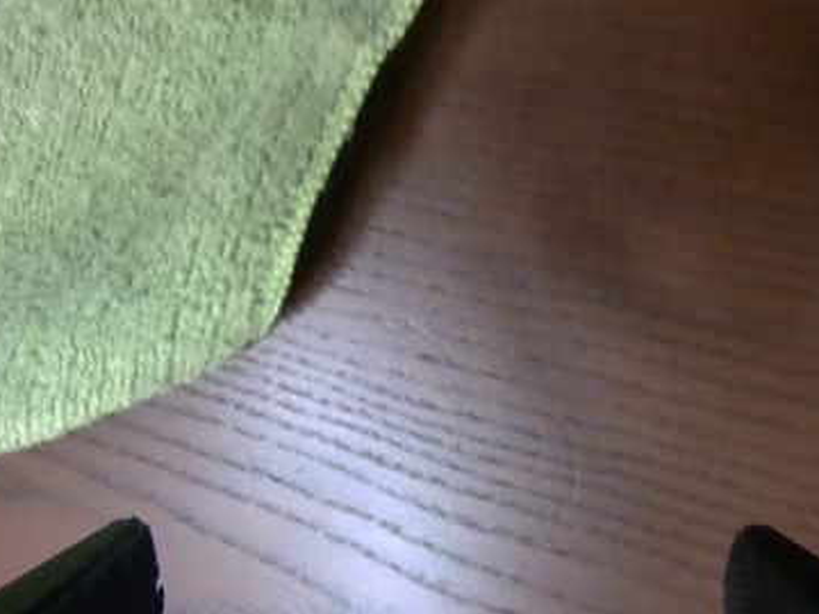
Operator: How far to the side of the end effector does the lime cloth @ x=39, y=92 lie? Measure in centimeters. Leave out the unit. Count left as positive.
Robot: 9.6
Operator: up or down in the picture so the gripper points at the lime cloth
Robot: up
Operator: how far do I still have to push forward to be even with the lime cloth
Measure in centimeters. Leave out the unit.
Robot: 11.1
